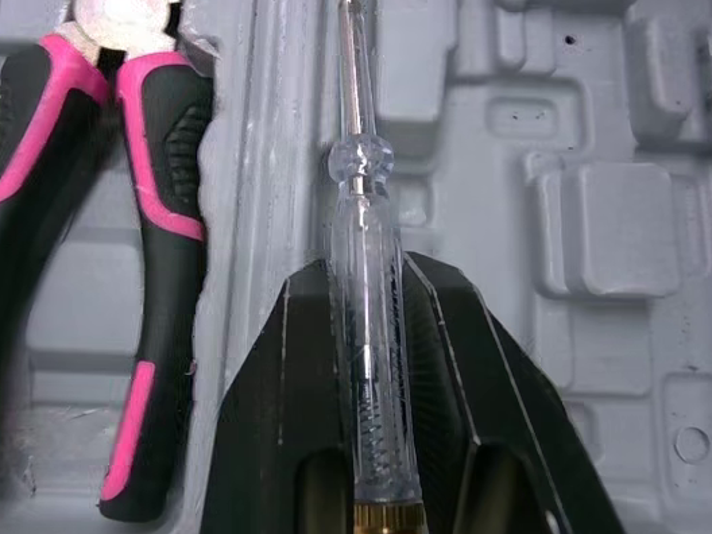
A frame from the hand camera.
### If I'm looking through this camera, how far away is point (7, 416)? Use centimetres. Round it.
About 11 cm.

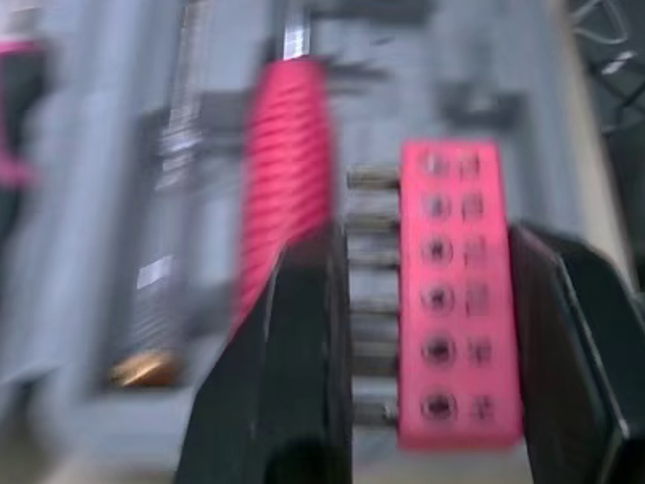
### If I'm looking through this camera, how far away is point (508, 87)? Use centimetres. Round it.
About 20 cm.

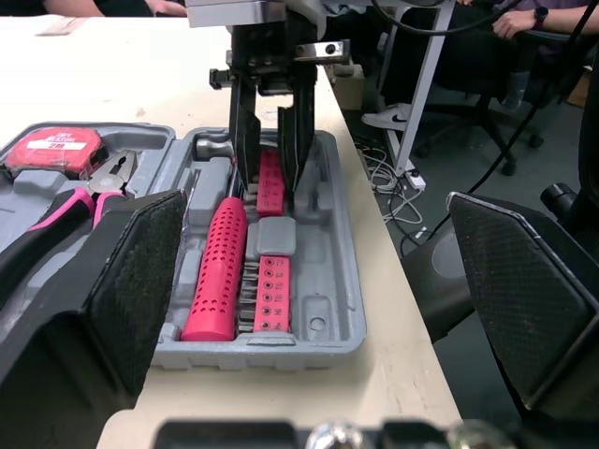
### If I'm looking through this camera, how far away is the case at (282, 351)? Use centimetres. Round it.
About 15 cm.

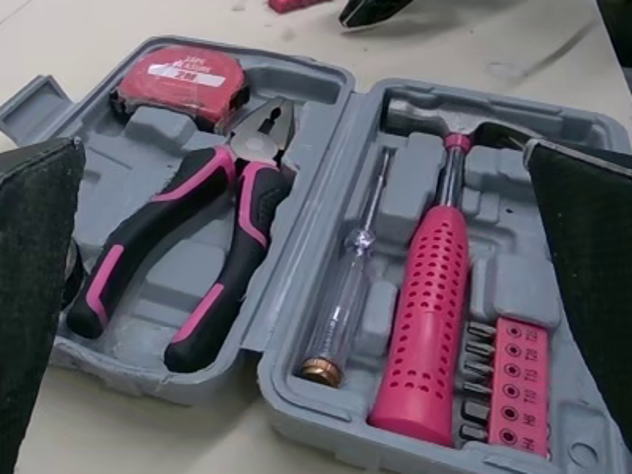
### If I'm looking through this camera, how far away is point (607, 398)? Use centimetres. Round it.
About 8 cm.

